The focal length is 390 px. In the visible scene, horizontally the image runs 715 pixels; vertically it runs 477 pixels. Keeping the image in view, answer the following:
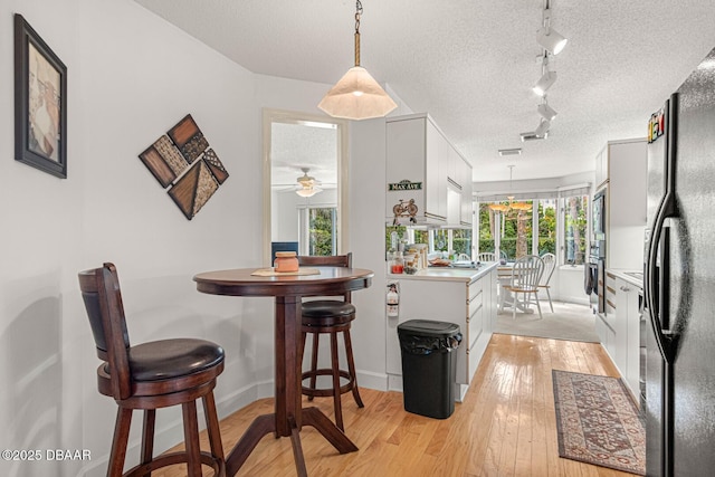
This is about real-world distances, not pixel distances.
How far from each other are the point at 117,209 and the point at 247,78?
1.41 meters

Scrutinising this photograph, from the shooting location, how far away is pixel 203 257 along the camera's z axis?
8.16 ft

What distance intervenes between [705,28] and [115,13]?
3244mm

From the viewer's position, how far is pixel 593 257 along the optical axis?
4355 mm

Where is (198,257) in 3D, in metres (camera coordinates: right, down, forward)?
(-0.99, 0.12, 2.45)

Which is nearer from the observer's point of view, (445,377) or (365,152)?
(445,377)

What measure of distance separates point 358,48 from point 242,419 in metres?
2.31

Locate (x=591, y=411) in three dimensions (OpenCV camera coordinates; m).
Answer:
(1.57, 1.16, 2.63)

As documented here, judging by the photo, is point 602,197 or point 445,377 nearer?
point 445,377

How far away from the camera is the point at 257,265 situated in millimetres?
2922

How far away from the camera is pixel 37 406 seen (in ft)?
4.72

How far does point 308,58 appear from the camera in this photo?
2674 millimetres

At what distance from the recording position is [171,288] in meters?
2.26

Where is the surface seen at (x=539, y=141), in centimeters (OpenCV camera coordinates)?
(230, -123, 498)

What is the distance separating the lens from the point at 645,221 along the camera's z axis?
141 inches

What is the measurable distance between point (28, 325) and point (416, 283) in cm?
224

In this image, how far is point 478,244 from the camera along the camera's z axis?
8312 mm

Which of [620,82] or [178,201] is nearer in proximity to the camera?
[178,201]

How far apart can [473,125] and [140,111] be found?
333 cm

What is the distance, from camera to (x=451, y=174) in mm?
4020

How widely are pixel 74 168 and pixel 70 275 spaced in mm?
464

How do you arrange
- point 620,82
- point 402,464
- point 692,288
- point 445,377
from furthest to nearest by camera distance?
point 620,82 → point 445,377 → point 402,464 → point 692,288

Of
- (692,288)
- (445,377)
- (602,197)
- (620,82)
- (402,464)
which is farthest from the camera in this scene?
(602,197)
